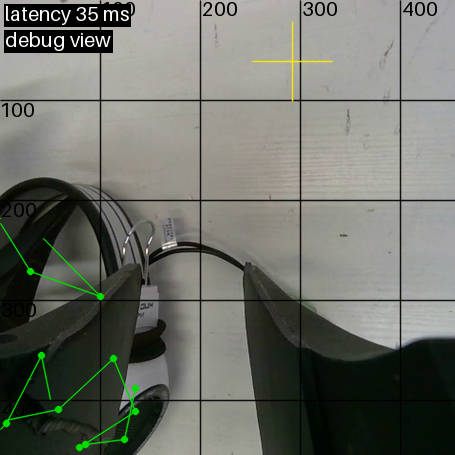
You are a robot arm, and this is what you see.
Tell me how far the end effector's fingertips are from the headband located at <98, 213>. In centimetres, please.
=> 10.3
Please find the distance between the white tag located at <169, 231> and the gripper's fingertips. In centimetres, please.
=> 12.3
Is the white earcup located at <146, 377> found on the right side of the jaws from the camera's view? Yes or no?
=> no
